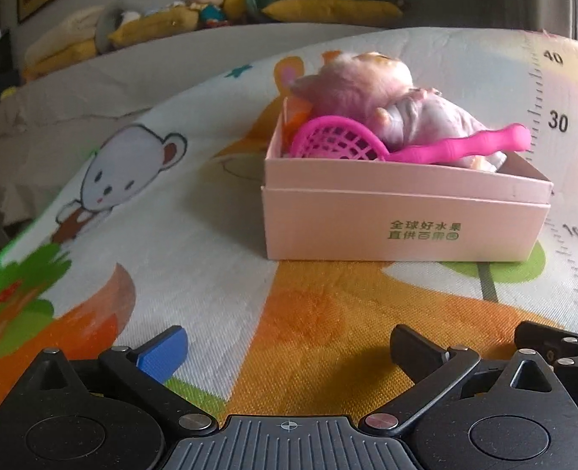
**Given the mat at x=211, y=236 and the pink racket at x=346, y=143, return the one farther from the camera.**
the mat

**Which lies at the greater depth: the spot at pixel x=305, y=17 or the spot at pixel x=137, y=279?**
the spot at pixel x=305, y=17

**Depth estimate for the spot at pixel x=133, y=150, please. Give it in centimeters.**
45cm

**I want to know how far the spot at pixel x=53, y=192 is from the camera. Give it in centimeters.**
61cm

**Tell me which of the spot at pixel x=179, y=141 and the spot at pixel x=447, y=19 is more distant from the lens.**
the spot at pixel x=447, y=19

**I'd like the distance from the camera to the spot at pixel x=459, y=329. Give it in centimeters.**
15cm

